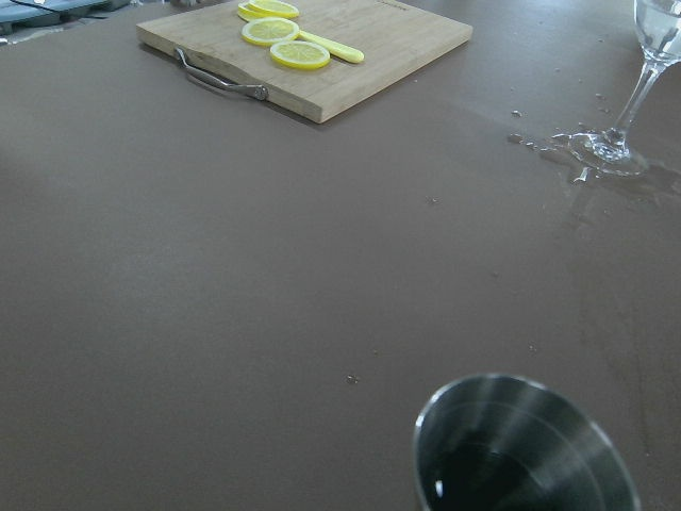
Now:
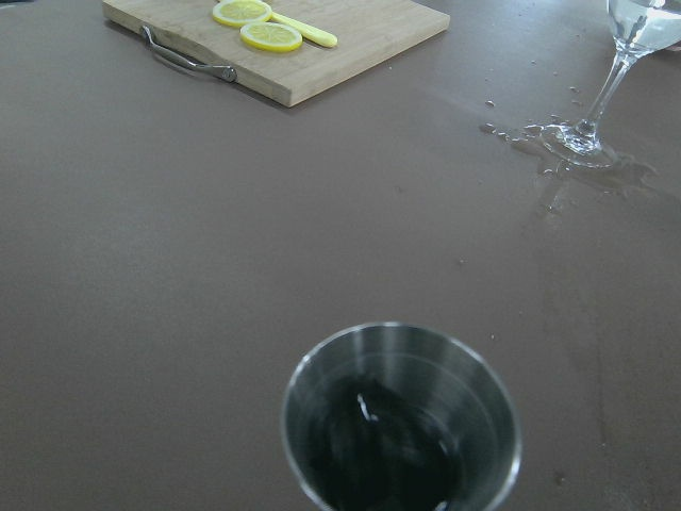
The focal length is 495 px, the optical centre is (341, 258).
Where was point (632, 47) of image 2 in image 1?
[661, 56]
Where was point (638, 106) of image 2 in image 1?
[666, 112]
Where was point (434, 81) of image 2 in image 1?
[460, 92]
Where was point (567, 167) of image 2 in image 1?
[597, 175]
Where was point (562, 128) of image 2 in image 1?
[590, 136]
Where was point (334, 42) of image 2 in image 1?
[361, 57]
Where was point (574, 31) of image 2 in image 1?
[596, 37]
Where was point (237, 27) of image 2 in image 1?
[267, 46]
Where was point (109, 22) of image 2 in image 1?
[143, 45]
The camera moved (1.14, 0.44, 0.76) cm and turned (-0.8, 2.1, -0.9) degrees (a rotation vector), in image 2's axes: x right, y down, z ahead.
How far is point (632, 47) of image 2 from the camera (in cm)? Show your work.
Same point in image 1: (661, 56)
Lens distortion: small
With the camera's turn undone = (661, 56) rotated by (0.8, -2.1, 0.9) degrees = (641, 57)
Parallax in y = 57 - 47 = 10 px
Pixels from centre = 57 - 258 = -201 px
Depth = (focal length * move down - pixels from centre * move ahead) / parallax = (495 * 0.44 - (-201) * 0.76) / 10 = (217.8 - (-152.76)) / 10 = 370.56 / 10 = 37.1 cm
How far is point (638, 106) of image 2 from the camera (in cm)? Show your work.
Same point in image 1: (666, 112)
Lens distortion: small
With the camera's turn undone = (666, 112) rotated by (0.8, -2.1, 0.9) degrees = (644, 113)
Parallax in y = 113 - 106 = 7 px, too small to triangulate
Estimated depth ~ 55.0 cm
